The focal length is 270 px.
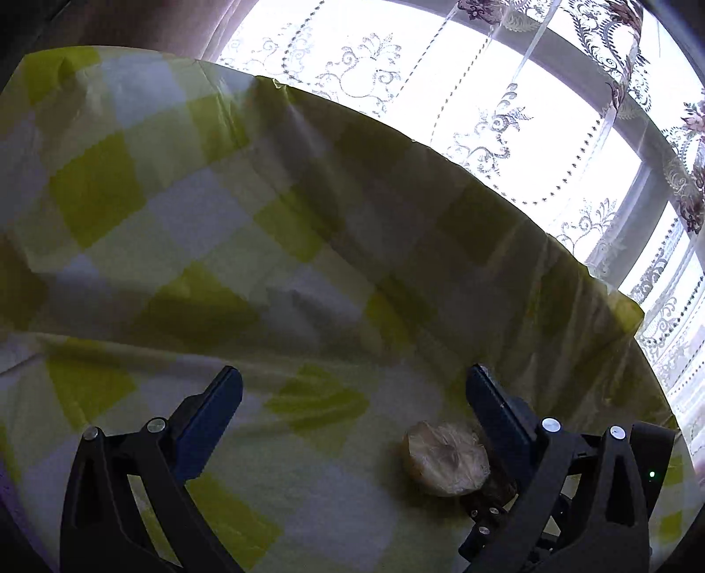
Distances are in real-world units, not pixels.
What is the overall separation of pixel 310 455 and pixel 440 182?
225mm

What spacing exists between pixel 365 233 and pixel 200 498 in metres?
0.22

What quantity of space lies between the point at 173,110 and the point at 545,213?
13.95 inches

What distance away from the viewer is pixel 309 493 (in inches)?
4.71

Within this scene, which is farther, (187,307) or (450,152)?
(450,152)

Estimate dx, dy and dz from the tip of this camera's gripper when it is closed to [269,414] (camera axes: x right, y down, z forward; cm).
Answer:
(-5.1, 3.9, 1.8)

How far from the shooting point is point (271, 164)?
0.21m

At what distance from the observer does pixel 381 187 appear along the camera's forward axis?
22.0cm

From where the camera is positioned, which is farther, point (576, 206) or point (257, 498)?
point (576, 206)

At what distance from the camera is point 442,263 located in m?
0.23

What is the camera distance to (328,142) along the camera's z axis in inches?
8.47

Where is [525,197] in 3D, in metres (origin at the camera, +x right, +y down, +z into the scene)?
(0.183, -0.102, 0.236)

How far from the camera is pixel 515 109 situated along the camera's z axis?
20.6 centimetres

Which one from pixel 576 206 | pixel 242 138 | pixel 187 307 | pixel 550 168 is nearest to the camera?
pixel 187 307

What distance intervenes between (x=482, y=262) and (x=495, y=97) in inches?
7.66

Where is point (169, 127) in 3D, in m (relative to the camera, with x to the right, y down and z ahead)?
(-0.125, -0.113, 0.127)

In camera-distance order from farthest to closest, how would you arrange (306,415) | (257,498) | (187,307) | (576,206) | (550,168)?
(576,206) > (550,168) > (306,415) > (187,307) > (257,498)

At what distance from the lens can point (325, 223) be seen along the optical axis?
223 millimetres

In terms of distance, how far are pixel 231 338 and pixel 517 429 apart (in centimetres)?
15.7

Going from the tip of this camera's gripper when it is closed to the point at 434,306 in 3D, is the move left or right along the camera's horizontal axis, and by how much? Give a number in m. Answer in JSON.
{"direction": "right", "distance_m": 0.071}

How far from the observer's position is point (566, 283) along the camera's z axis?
19.9 cm

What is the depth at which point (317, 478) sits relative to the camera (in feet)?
0.42

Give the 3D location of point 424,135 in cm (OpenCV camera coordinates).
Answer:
(8.1, -17.9, 26.6)

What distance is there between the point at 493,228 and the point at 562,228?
20.1 cm

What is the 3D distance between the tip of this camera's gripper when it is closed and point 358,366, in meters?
0.08

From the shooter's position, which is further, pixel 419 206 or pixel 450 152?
pixel 450 152

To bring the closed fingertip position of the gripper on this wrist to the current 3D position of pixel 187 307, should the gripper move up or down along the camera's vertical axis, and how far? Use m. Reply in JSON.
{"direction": "up", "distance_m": 0.026}
